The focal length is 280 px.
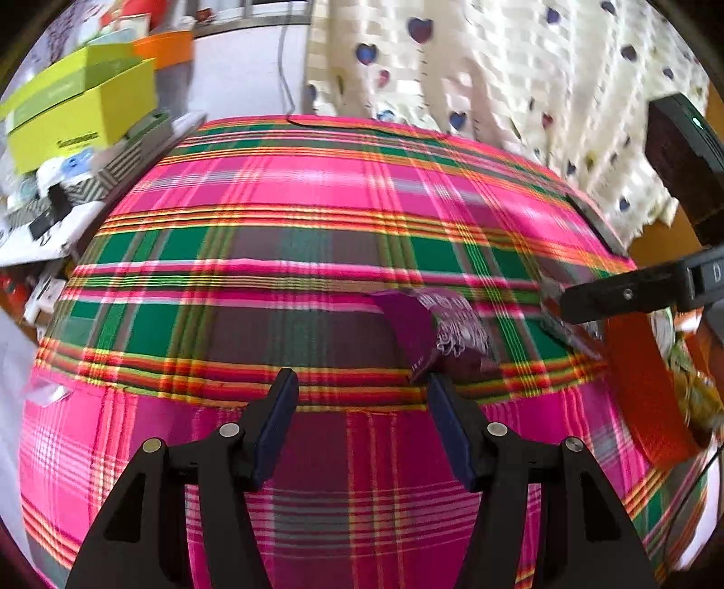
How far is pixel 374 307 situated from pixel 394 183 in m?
0.166

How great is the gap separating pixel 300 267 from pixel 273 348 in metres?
0.061

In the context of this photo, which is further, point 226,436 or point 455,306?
point 455,306

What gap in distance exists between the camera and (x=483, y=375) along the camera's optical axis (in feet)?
0.489

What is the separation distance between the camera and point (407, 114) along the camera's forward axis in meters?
0.510

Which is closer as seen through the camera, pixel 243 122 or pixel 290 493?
pixel 290 493

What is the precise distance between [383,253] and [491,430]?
0.148 metres

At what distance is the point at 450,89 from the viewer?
0.423m

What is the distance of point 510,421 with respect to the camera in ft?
0.434

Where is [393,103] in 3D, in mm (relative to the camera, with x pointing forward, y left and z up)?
(482, -73, 429)

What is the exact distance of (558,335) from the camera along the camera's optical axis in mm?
167

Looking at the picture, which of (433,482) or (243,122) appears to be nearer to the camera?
(433,482)

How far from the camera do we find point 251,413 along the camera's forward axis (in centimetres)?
8.3

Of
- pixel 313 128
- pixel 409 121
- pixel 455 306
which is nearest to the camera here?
pixel 455 306

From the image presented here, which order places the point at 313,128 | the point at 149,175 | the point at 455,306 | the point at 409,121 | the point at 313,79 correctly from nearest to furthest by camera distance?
the point at 455,306, the point at 149,175, the point at 313,128, the point at 313,79, the point at 409,121

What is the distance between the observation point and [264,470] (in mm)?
68

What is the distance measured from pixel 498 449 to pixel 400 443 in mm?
65

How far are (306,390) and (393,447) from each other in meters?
0.051

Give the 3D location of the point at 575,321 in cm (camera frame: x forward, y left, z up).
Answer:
(10.5, -10.5, -0.9)

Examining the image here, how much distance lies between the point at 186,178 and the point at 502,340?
0.334m

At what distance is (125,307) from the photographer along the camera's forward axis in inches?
5.41

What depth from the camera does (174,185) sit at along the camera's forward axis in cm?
22.8

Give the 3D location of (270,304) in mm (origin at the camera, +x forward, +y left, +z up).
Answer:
(158, 53, 0)
